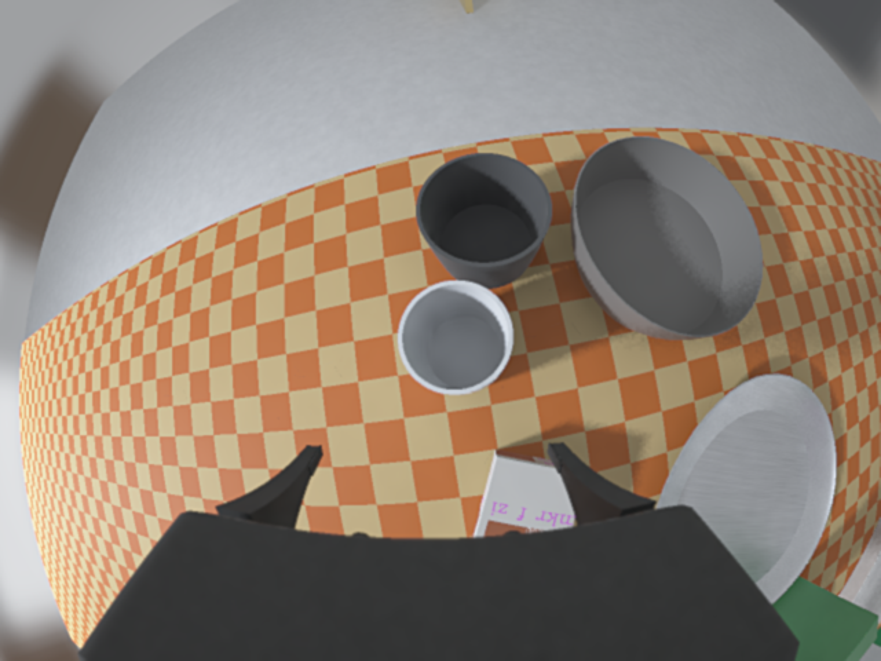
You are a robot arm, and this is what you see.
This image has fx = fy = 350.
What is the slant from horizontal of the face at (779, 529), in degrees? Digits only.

0

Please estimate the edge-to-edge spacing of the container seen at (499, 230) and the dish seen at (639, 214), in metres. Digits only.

0.014

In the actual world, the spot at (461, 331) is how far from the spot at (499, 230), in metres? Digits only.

0.078

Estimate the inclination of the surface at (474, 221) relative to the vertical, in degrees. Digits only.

90

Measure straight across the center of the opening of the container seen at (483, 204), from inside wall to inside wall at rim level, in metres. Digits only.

0.074

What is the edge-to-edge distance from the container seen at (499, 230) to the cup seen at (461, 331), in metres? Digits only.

0.010

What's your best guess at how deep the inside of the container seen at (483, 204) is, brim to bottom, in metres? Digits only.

0.051

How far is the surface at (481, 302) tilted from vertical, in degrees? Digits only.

2

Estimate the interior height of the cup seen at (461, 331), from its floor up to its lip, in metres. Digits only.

0.055

